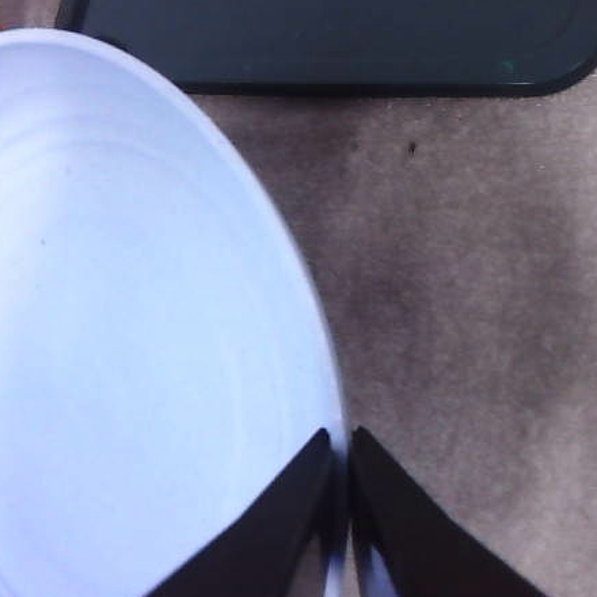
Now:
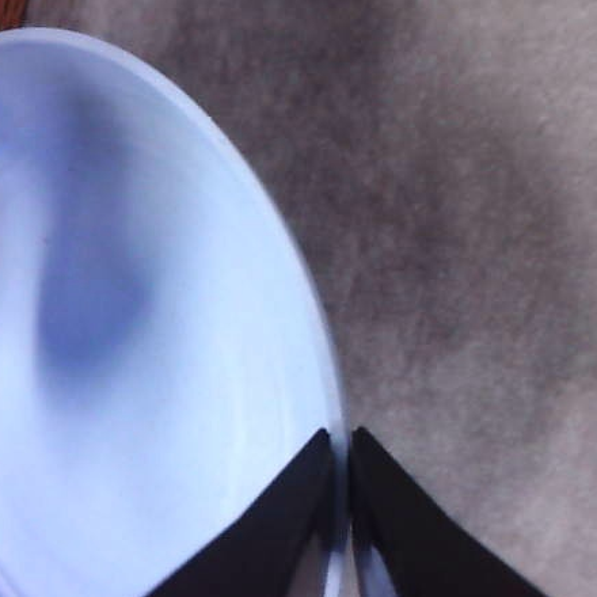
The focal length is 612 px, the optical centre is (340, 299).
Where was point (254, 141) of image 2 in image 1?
hidden
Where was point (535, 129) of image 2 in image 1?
[447, 282]
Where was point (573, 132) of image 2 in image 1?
[478, 286]
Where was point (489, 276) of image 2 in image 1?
[414, 410]
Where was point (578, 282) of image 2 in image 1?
[490, 418]
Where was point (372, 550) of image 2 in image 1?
on the gripper
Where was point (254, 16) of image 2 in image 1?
hidden
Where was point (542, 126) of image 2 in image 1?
[453, 280]
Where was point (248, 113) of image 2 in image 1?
hidden
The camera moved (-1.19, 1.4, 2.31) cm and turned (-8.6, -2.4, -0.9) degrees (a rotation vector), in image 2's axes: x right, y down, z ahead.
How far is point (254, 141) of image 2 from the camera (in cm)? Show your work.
Match in image 1: hidden, so can't triangulate
Depth ~ 23.0 cm
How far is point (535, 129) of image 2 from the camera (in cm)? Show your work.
Match in image 1: (447, 282)
Lens distortion: small
With the camera's turn undone = (447, 282) rotated by (8.6, 2.4, 0.9) degrees = (477, 190)
Parallax in y = 190 - 129 = 61 px
Pixels from centre = 190 - 299 = -109 px
Depth = (focal length * move down - pixels from centre * move ahead) / parallax = (612 * 1.4 - (-109) * 2.31) / 61 = (856.8 - (-251.79)) / 61 = 1108.59 / 61 = 18.2 cm
